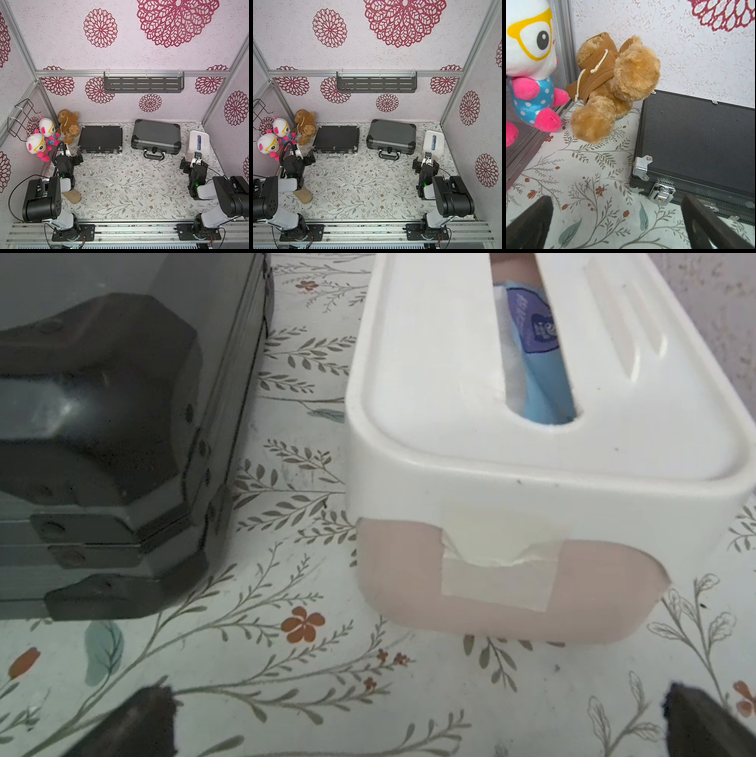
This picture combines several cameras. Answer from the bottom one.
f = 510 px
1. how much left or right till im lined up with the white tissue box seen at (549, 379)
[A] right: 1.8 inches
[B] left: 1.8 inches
A
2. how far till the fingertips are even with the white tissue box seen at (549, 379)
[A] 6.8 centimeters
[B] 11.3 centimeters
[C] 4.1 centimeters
B
